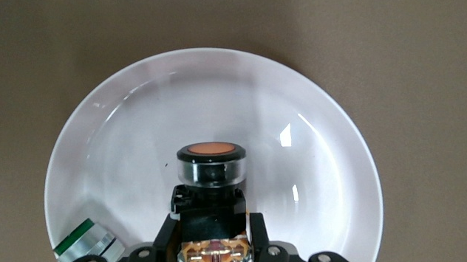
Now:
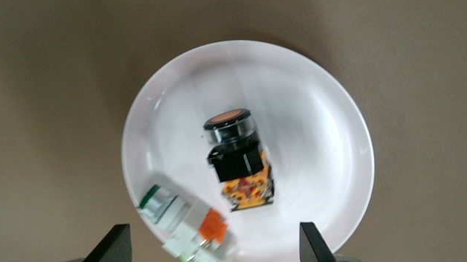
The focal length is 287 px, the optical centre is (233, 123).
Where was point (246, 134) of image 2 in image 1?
[233, 181]
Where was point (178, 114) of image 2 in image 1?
[139, 129]
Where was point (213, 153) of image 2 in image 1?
[178, 194]
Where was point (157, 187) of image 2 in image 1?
[90, 223]
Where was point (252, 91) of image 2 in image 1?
[246, 121]
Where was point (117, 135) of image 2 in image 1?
[45, 140]
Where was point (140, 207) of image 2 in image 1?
[56, 250]
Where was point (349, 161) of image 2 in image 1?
[349, 232]
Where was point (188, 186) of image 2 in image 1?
[133, 226]
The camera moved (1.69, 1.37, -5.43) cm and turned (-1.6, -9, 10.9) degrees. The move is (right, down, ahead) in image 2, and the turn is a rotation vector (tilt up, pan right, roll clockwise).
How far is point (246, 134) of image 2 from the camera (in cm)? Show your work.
Same point in image 1: (233, 181)
Lens distortion: small
With the camera's turn undone = (233, 181) rotated by (1.6, 9, -10.9) degrees = (288, 168)
Disparity in x = 288 − 246 = 42 px
Pixels from centre = 288 − 233 = 55 px
Depth = (focal length × move right − pixels from centre × move ahead) / disparity = (287 × 1.69 − 55 × (-5.43)) / 42 = (485.03 − (-298.65)) / 42 = 783.68 / 42 = 18.7 cm
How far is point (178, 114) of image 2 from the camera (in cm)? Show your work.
Same point in image 1: (139, 129)
Lens distortion: small
With the camera's turn undone = (139, 129) rotated by (1.6, 9, -10.9) degrees = (189, 134)
Disparity in y = 134 − 114 = 20 px
Pixels from centre = 134 − 123 = 11 px
Depth = (focal length × move down − pixels from centre × move ahead) / disparity = (287 × 1.37 − 11 × (-5.43)) / 20 = (393.19 − (-59.73)) / 20 = 452.92 / 20 = 22.6 cm
